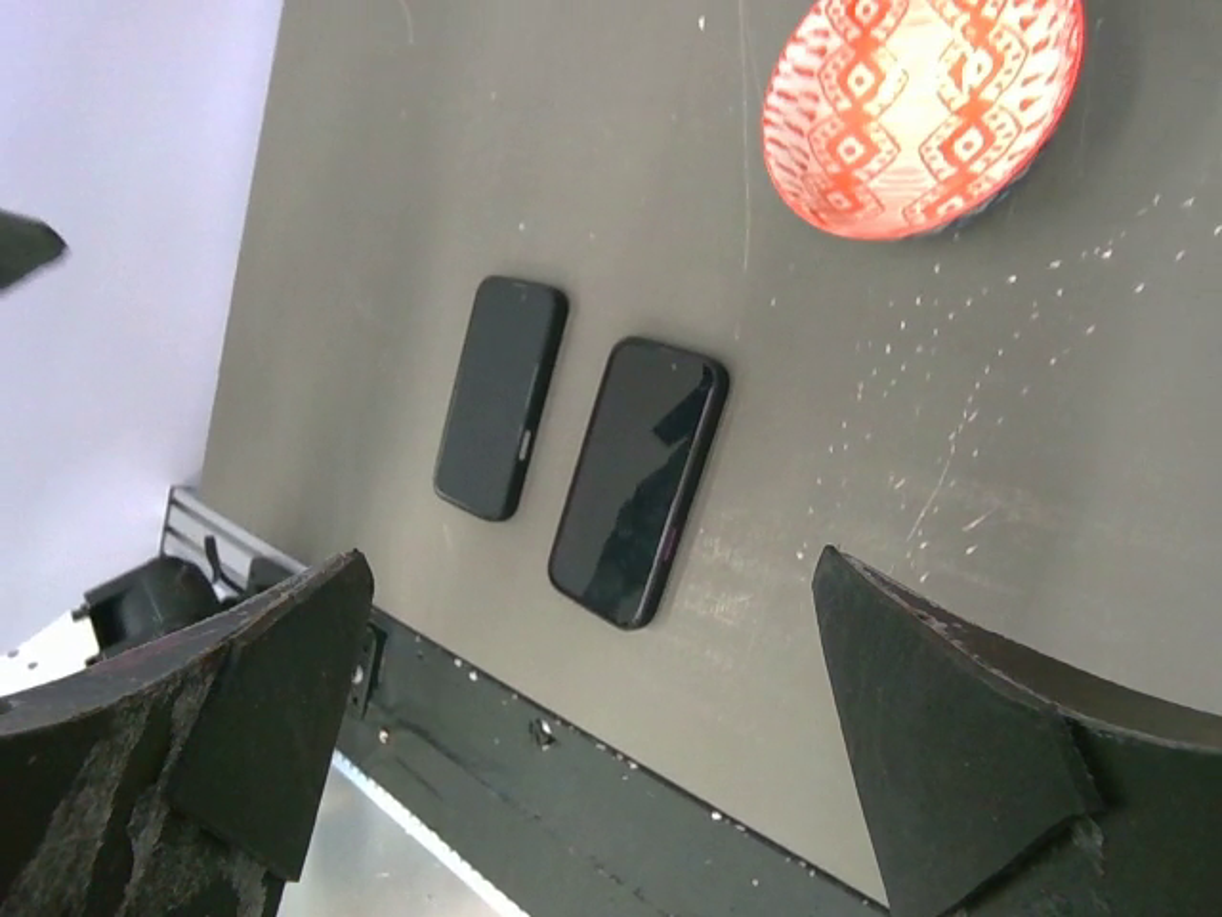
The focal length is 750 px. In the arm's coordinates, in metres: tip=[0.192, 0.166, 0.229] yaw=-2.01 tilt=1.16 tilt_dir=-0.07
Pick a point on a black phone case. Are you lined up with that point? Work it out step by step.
Black phone case: pixel (718, 392)
Spot straight below the gripper: (917, 574)
Offset right in the picture ≈ -0.090 m
Offset up in the picture ≈ 0.090 m
Picture right, in the arm's axes = (cos(yaw), sin(yaw)) = (cos(-2.01), sin(-2.01)) = (-0.425, -0.905)
Picture up, in the arm's axes = (-sin(yaw), cos(yaw)) = (0.905, -0.425)
Move = offset right · picture right + offset up · picture up = -0.090 · (-0.425, -0.905) + 0.090 · (0.905, -0.425) = (0.120, 0.043) m
Goal = tip + move = (0.192, 0.166) + (0.120, 0.043) = (0.312, 0.209) m
Distance to move = √(0.120² + 0.043²) = 0.127 m
Lined up (within 0.02 m)? 0.127 ≥ 0.02, so no
